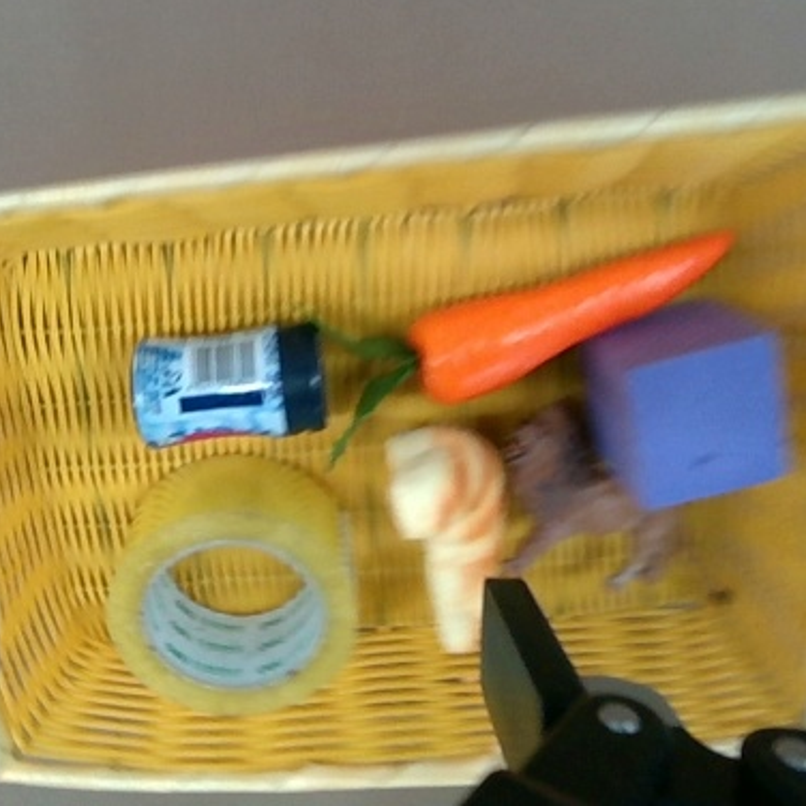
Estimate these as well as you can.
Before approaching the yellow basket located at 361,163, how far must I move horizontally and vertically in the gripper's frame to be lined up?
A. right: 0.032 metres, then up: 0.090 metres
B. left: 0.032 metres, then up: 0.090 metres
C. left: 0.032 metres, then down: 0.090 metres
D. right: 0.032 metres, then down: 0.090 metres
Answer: A.
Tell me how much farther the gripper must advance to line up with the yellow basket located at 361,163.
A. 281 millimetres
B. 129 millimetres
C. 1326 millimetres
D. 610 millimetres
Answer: B.
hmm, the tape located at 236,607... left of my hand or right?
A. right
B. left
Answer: B.
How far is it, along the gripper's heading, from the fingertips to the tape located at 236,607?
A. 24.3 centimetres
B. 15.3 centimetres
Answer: A.
